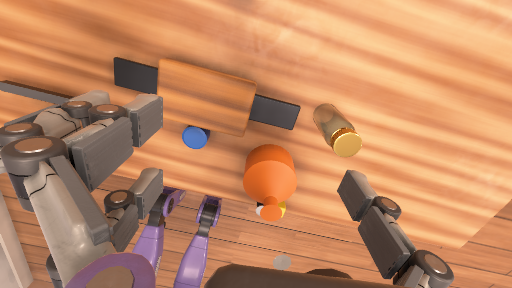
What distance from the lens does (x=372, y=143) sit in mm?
441

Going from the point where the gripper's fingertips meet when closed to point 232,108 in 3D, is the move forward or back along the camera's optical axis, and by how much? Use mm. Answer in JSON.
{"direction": "forward", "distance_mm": 213}

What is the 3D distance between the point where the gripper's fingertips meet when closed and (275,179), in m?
0.233

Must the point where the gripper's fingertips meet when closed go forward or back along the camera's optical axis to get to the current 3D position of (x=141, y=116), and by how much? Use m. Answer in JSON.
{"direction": "back", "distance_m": 0.046}

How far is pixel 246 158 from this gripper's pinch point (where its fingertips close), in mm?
314

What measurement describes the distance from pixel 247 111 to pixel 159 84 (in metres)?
0.149

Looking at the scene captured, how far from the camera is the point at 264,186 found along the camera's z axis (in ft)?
1.231

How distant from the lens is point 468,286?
185.8 cm

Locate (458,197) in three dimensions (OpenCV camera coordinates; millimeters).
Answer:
(466, 123, 497)

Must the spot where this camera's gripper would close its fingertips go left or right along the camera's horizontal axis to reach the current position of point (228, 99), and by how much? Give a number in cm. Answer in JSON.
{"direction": "left", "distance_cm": 4.5}

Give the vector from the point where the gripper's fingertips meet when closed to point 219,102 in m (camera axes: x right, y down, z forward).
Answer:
(-0.061, -0.084, 0.209)

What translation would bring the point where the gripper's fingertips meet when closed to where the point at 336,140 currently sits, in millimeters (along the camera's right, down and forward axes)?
(111, -20, 144)

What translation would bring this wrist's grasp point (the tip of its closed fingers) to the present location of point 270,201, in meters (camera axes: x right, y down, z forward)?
(0.024, 0.079, 0.200)

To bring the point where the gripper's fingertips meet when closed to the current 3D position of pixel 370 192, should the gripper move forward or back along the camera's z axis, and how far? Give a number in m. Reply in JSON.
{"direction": "back", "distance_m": 0.022}

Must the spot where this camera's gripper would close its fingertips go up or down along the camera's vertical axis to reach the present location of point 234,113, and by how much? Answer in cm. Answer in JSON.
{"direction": "up", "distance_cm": 6.7}

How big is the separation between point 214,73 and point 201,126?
0.095 m

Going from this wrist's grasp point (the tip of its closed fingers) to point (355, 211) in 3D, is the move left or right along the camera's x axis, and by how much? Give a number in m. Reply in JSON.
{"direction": "right", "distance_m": 0.062}

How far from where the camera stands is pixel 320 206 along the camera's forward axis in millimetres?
522

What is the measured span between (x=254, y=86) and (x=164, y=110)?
16.1 centimetres

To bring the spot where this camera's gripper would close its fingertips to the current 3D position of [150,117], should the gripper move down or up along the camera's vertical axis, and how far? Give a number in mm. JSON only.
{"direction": "up", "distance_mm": 29}
